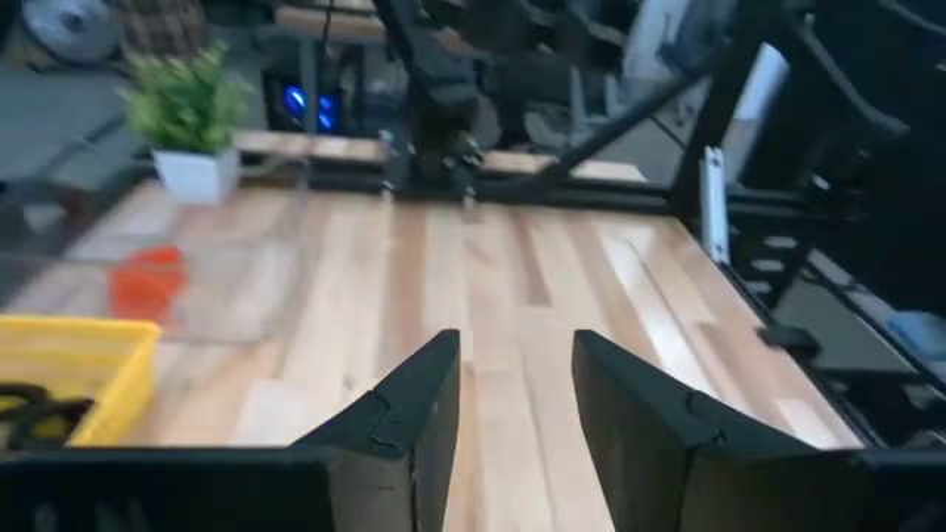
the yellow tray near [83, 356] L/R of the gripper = left
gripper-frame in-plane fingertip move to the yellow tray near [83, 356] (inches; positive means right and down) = [-11.3, 4.5]
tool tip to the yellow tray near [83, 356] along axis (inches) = 7.7
